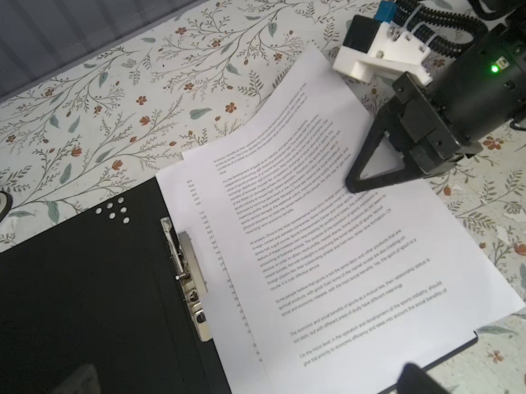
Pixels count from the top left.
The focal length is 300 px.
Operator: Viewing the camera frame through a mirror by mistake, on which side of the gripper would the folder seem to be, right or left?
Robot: right
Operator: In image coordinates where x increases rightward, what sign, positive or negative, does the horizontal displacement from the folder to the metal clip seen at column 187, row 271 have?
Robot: positive
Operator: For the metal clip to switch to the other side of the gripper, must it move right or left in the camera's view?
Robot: right
